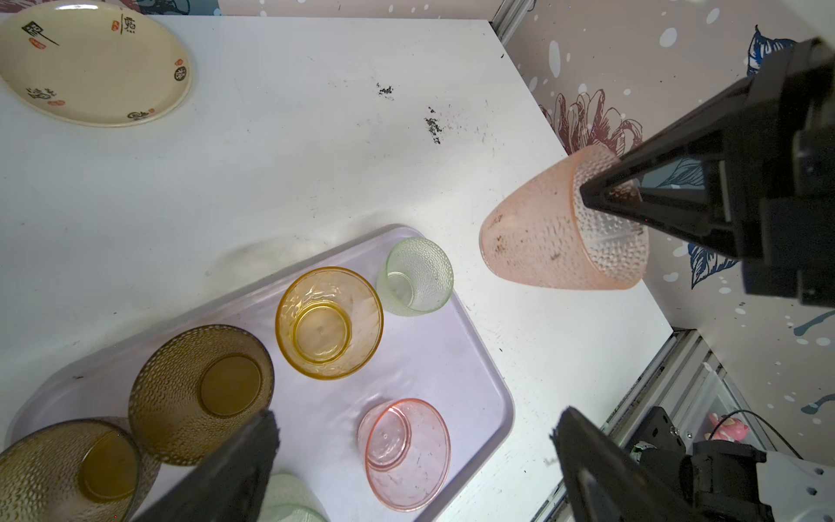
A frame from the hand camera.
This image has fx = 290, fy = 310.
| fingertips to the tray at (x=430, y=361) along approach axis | 7.7 inches. |
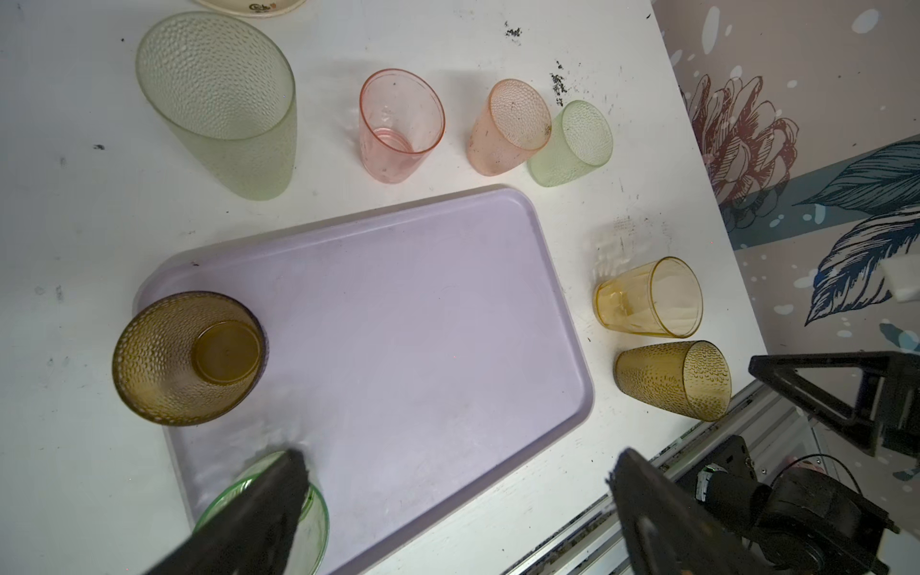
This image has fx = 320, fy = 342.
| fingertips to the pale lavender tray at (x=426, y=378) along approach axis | 7.2 inches. |
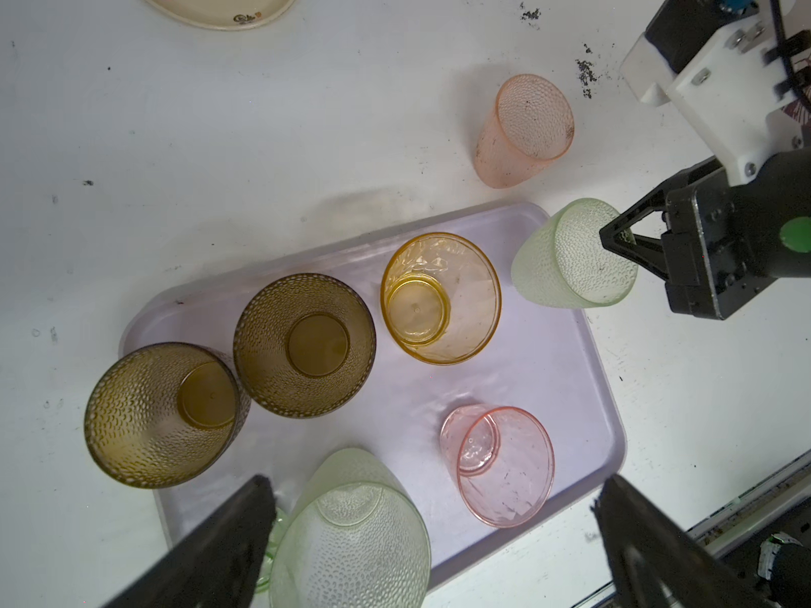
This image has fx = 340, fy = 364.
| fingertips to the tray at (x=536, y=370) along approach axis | 8.2 inches. |
